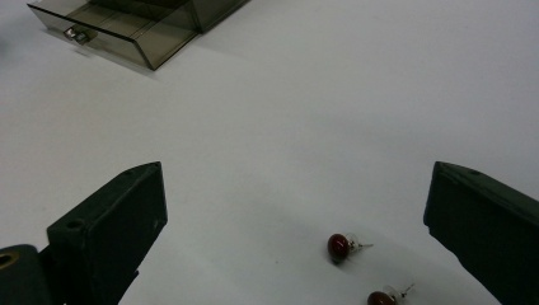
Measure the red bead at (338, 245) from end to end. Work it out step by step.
Real size ≈ 1.2 cm
Opposite edges: (338, 234), (338, 262)
Size in pixels = 262 - 234 = 28 px
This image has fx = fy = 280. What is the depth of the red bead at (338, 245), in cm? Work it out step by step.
Distance from the camera = focal length · real size / size in pixels = 280 · 1.2 / 28 = 12.0 cm
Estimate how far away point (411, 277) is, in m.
0.11
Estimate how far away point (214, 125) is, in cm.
19.0
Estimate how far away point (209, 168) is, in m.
0.17
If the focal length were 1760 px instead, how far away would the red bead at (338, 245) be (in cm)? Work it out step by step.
Distance from the camera = focal length · real size / size in pixels = 1760 · 1.2 / 28 = 75.4 cm
